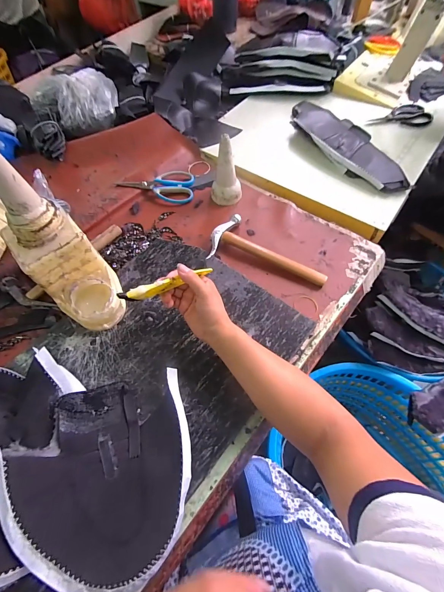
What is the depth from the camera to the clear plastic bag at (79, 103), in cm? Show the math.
Edges: (31, 103), (118, 103)
Physical size parallel to the image plane ≈ 23.9 cm
Size in the image = 118 − 31 = 87 px
Focal length ≈ 280 px
Distance from the camera = focal length × physical size ÷ size in the image = 280 × 23.9 ÷ 87 = 76.9 cm
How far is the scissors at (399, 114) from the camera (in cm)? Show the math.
Edges: (369, 120), (431, 122)
Physical size parallel to the image plane ≈ 16.9 cm
Size in the image = √((431 − 369)² + (122 − 120)²) = 62 px
Distance from the camera = focal length × physical size ÷ size in the image = 280 × 16.9 ÷ 62 = 76.3 cm
